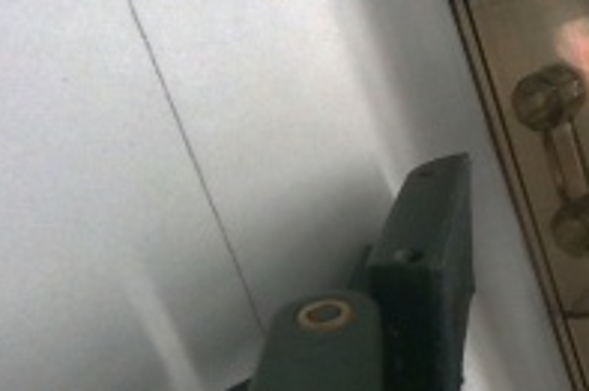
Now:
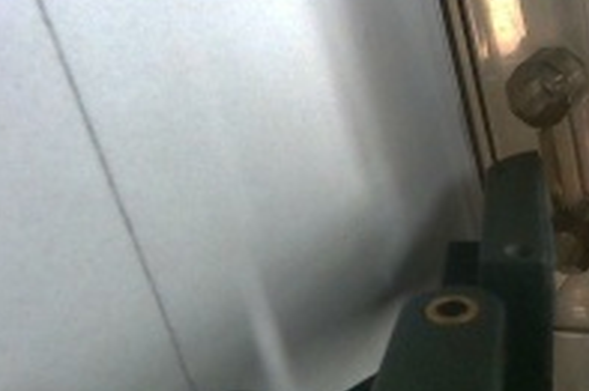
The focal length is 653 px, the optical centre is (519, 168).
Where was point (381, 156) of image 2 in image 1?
[414, 165]
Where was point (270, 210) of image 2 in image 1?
[321, 205]
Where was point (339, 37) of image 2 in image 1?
[373, 72]
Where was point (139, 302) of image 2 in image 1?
[225, 268]
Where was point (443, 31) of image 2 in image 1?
[467, 62]
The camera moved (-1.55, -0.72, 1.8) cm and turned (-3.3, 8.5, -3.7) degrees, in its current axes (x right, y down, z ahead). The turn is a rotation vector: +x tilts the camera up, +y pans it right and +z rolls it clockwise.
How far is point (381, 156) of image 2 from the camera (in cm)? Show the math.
Same point in image 1: (414, 165)
Lens distortion: small
Without the rotation = (414, 165) rotated by (3.3, -8.5, 3.7) degrees = (313, 116)
Shift in x = 313 - 381 = -68 px
Pixels from centre = 313 - 519 = -206 px
Depth = (focal length · move right - pixels from centre · move ahead) / shift = (653 · (-1.55) - (-206) · 1.8) / (-68) = (-1012.15 - (-370.8)) / (-68) = -641.35 / (-68) = 9.4 cm
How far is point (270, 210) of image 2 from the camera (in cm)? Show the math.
Same point in image 1: (321, 205)
Lens distortion: small
Without the rotation = (321, 205) rotated by (3.3, -8.5, 3.7) degrees = (209, 152)
Shift in x = 209 - 270 = -61 px
Pixels from centre = 209 - 519 = -310 px
Depth = (focal length · move right - pixels from centre · move ahead) / shift = (653 · (-1.55) - (-310) · 1.8) / (-61) = (-1012.15 - (-558)) / (-61) = -454.15 / (-61) = 7.4 cm
